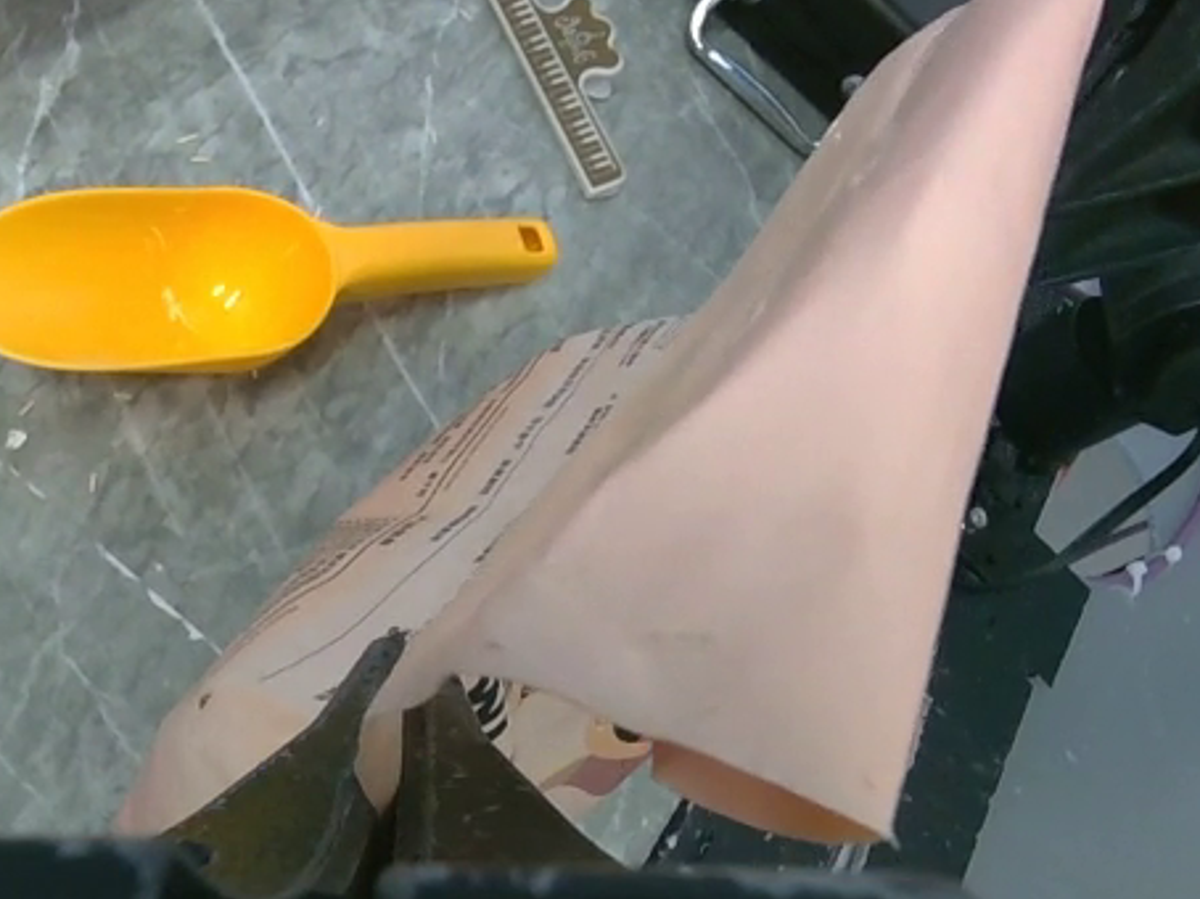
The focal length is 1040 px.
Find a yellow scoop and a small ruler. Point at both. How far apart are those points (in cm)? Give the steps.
Yellow scoop: pixel (114, 276), depth ≈ 32.0 cm
Small ruler: pixel (566, 43), depth ≈ 47.5 cm
Offset in the image plane ≈ 21.6 cm
Depth offset = 47.5 - 32.0 = 15.5 cm
Distance = sqrt(offset in the image plane^2 + depth offset^2) = sqrt(21.6^2 + 15.5^2) = 26.6 cm
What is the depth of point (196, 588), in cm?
33.8
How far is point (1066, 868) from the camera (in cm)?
43.4
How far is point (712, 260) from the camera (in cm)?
48.1
